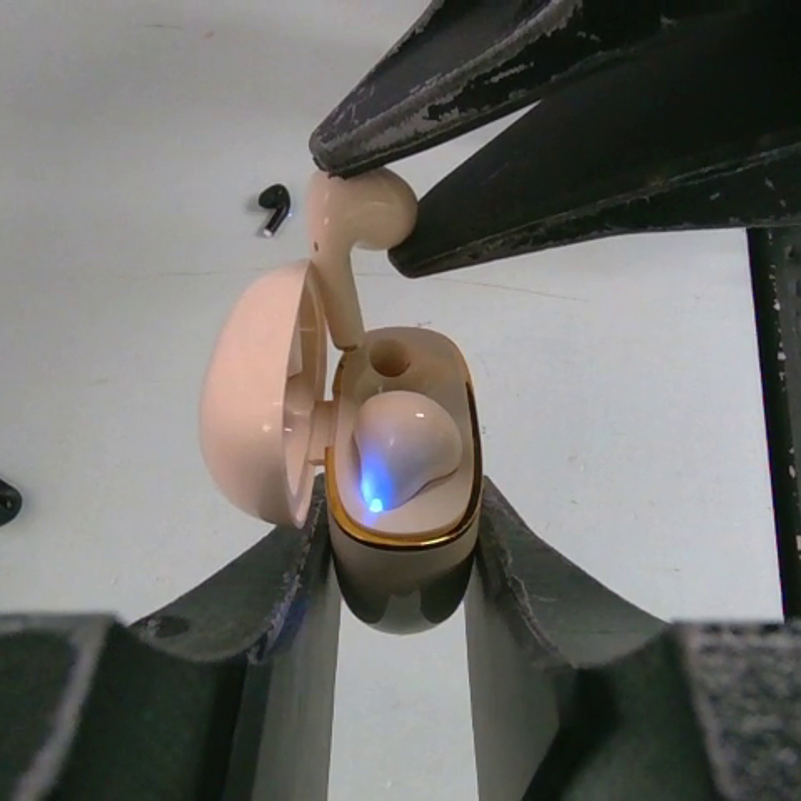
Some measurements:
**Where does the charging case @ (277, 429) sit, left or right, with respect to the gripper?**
left

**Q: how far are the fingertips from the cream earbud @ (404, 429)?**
53mm

